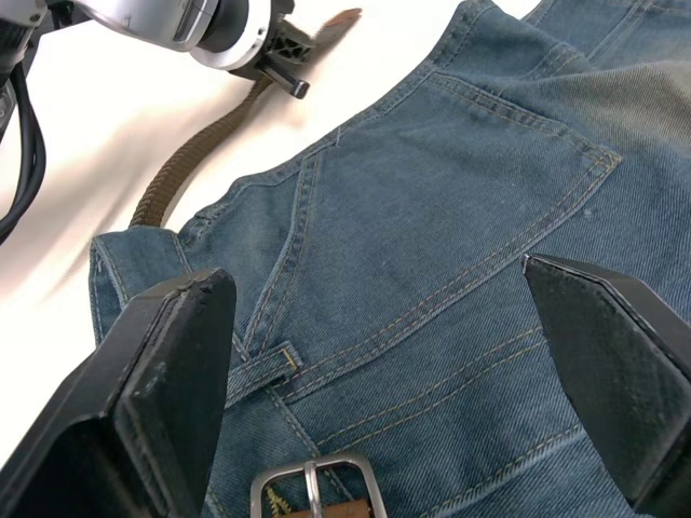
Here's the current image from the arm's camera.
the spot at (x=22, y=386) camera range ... 237 millimetres
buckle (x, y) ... (x=314, y=487)
